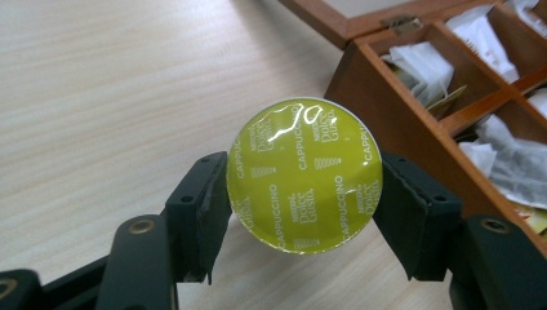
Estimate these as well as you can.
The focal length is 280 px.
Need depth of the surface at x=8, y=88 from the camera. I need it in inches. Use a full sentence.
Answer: Looking through the camera, the surface at x=8, y=88 is about 6.4 in away.
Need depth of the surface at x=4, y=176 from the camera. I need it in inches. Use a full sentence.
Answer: Looking through the camera, the surface at x=4, y=176 is about 5.5 in away.
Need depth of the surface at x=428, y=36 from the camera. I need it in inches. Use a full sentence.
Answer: Looking through the camera, the surface at x=428, y=36 is about 6.9 in away.
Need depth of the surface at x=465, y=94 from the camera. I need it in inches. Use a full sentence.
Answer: Looking through the camera, the surface at x=465, y=94 is about 6.6 in away.
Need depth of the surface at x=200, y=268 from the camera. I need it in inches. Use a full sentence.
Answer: Looking through the camera, the surface at x=200, y=268 is about 2.8 in away.
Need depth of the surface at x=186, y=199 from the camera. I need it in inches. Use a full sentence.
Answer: Looking through the camera, the surface at x=186, y=199 is about 2.9 in away.
